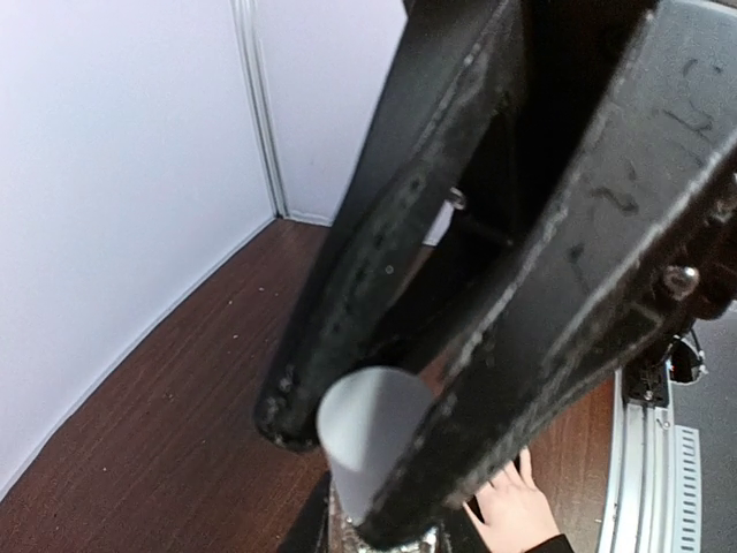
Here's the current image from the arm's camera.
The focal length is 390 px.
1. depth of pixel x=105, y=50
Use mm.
Roughly 406 mm.
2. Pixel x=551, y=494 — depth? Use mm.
Maybe 345 mm.
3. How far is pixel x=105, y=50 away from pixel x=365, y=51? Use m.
Somewhere around 0.433 m.
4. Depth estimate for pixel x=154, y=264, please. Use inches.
It's about 23.7 in away.
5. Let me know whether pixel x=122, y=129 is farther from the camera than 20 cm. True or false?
true
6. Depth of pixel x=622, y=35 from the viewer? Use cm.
Maybe 4.2 cm.
